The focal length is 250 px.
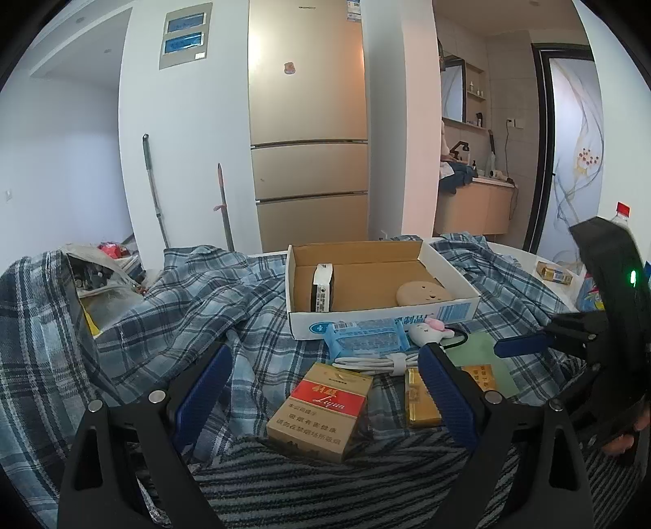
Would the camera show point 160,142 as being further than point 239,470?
Yes

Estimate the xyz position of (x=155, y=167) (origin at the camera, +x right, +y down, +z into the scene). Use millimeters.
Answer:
(-1074, -679, 1204)

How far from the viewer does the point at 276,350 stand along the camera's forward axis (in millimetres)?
261

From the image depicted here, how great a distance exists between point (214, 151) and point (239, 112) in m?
0.283

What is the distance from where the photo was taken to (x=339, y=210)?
1133 millimetres

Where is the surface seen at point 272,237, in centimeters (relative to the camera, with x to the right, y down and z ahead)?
(-24.2, -16.8, 112.2)

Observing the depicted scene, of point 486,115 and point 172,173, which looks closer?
point 172,173

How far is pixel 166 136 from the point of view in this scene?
1.138 metres

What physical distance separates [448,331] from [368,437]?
148 millimetres

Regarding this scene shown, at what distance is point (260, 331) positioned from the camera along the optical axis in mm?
283

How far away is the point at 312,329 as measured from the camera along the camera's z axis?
261mm

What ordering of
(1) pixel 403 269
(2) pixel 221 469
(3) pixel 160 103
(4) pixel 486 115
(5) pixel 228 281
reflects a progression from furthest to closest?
(4) pixel 486 115 > (3) pixel 160 103 > (1) pixel 403 269 > (5) pixel 228 281 > (2) pixel 221 469

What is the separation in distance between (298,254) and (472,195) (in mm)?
1439

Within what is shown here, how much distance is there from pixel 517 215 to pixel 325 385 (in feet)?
7.105

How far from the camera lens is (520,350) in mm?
163

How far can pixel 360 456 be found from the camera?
138 millimetres

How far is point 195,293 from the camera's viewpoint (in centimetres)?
32.1

